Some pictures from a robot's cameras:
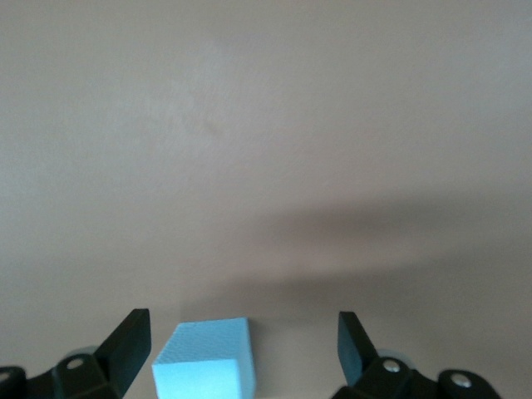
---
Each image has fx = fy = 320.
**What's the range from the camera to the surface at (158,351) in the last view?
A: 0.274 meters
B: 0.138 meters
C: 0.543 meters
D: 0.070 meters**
A

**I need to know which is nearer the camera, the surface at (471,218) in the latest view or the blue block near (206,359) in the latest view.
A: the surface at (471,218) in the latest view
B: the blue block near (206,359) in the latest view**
B

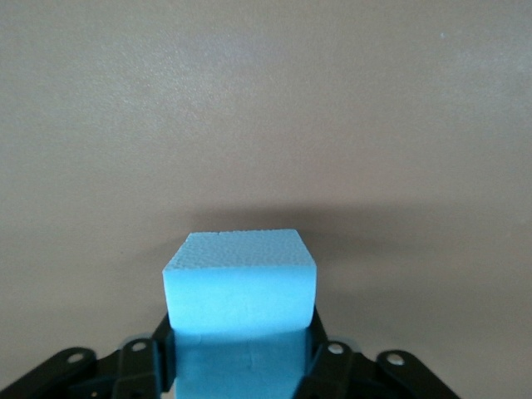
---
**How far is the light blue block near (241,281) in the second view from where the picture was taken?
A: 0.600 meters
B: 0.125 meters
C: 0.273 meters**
B

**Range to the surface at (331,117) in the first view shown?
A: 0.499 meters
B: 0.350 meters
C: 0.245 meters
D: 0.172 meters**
C

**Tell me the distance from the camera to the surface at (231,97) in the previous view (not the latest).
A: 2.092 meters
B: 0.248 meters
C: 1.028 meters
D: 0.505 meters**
B

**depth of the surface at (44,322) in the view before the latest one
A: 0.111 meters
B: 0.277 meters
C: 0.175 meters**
B

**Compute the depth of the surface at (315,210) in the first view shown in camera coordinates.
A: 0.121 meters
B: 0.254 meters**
B

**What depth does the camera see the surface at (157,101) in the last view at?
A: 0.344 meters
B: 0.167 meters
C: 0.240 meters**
B

